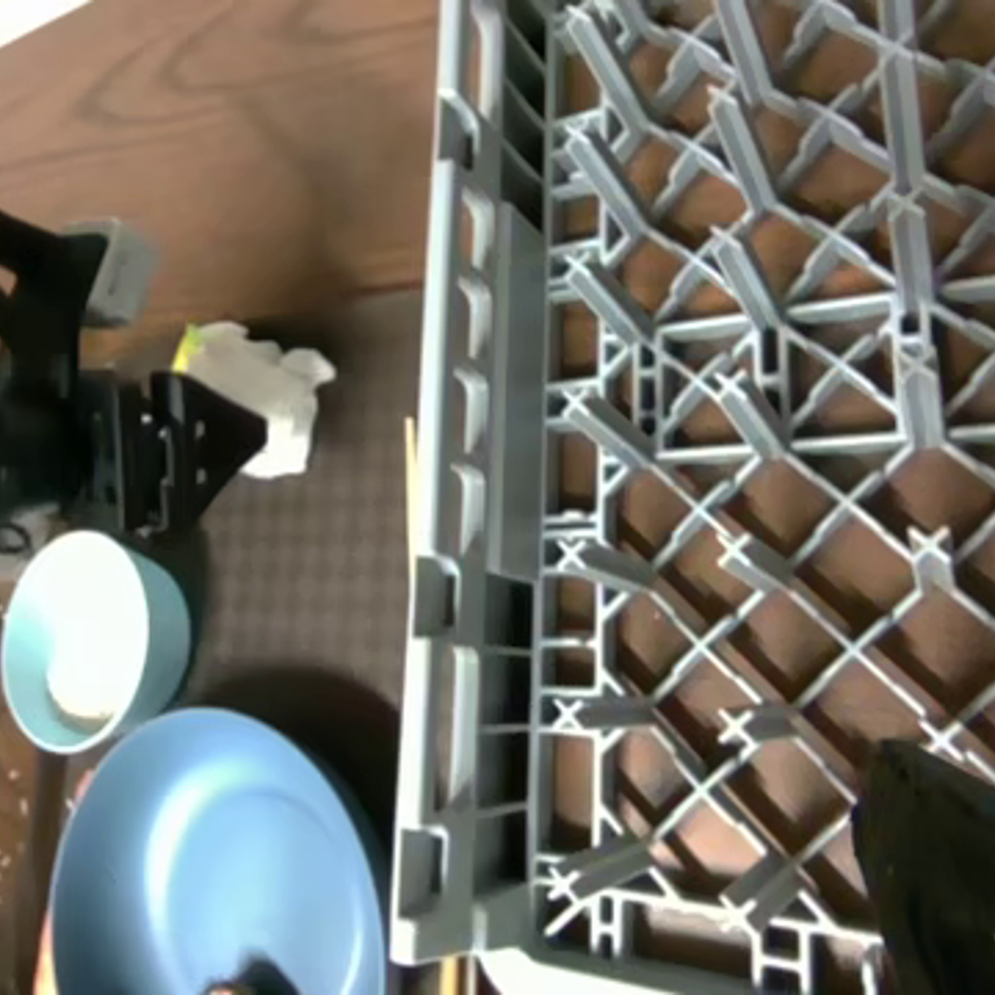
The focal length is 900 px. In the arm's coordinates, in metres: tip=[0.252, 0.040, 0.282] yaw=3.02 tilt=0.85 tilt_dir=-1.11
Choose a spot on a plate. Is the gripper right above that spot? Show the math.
Plate: pixel (216, 872)
Going straight down, the gripper lands at: (805, 753)
Offset right in the image ≈ -0.288 m
Offset up in the image ≈ -0.067 m
Image right, in the arm's axes = (cos(yaw), sin(yaw)) = (cos(3.02), sin(3.02)) = (-0.993, 0.121)
Image up, in the arm's axes = (-sin(yaw), cos(yaw)) = (-0.121, -0.993)
Move = offset right × image right + offset up × image up = -0.288 × (-0.993, 0.121) + (-0.067) × (-0.121, -0.993) = (0.294, 0.032) m
Goal = tip + move = (0.252, 0.040) + (0.294, 0.032) = (0.546, 0.072) m
Distance to move = √(0.294² + 0.032²) = 0.296 m
Lined up (within 0.02 m)? 0.296 ≥ 0.02, so no
